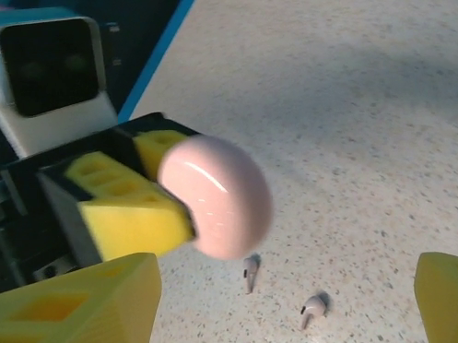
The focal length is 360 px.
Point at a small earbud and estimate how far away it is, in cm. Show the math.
Location: (250, 264)
Endpoints: (251, 257), (251, 292)
Apparent span = 292 - 257 = 35 px
Physical span: about 3.2 cm
Depth = focal length * physical span / apparent span = 360 * 3.2 / 35 = 32.9 cm
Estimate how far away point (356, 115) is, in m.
0.345
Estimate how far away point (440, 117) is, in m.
0.292
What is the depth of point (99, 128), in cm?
19.4
